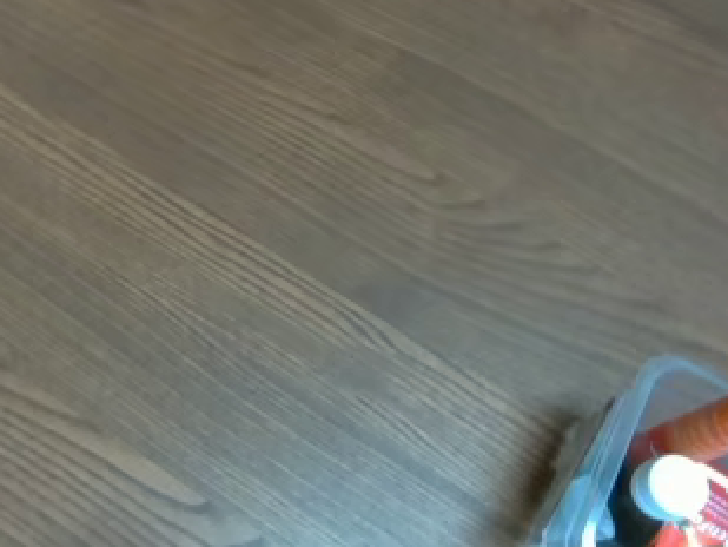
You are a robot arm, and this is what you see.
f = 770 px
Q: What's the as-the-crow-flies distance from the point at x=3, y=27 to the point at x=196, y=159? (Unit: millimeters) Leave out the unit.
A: 181
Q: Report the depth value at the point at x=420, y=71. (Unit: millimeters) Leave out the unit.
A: 609
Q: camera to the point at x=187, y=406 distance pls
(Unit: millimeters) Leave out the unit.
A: 468
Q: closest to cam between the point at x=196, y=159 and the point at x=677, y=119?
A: point at x=196, y=159
